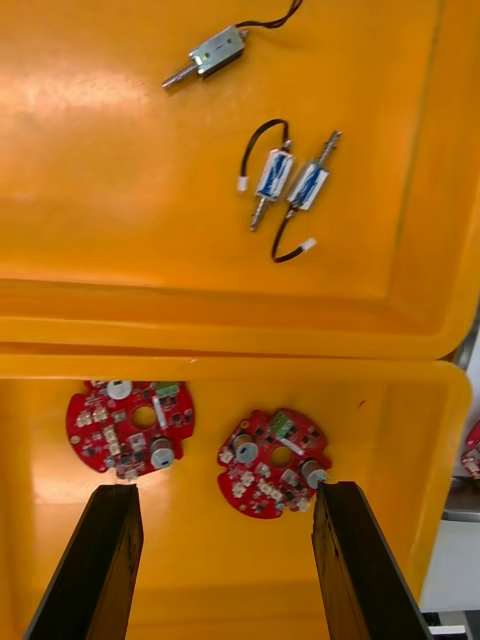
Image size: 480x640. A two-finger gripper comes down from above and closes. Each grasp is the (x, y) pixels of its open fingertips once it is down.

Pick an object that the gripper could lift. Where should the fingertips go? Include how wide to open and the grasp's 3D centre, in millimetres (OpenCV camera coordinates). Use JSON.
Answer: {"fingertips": [[186, 36], [217, 95]], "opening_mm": 36, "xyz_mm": [-17, -147, 234]}

